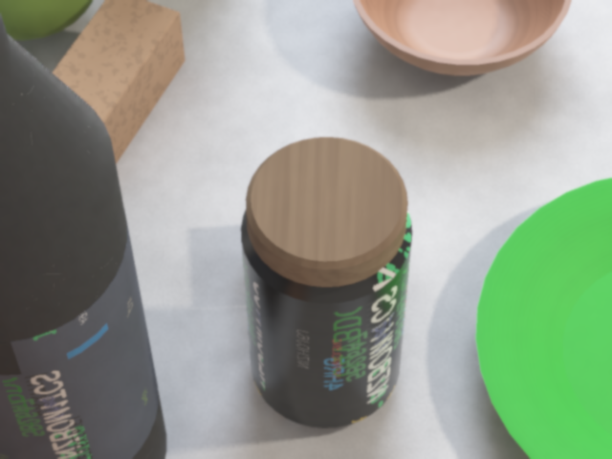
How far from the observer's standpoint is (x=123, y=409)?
20.47 inches

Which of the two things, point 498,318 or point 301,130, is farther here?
point 301,130

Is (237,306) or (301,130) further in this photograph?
(301,130)

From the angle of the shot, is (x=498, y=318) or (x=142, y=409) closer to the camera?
(x=142, y=409)

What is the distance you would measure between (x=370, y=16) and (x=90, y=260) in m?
0.30

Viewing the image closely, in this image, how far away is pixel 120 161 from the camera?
67.6 centimetres

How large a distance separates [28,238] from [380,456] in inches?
8.78

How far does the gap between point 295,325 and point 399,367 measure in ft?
0.27

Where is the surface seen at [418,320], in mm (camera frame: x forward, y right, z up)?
(628, 47, -38)

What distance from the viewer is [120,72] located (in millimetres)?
660

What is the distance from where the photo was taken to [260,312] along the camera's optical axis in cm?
54.2

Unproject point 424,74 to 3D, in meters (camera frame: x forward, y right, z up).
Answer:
(0.704, 0.056, 0.073)

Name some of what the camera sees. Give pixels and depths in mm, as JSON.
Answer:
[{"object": "jar", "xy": [326, 279], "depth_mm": 506}]

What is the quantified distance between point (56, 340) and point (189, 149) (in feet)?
0.77

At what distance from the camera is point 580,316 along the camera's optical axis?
624 millimetres

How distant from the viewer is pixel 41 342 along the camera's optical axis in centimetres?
45.6

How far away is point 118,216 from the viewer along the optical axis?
45.3 centimetres

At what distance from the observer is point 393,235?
508 mm
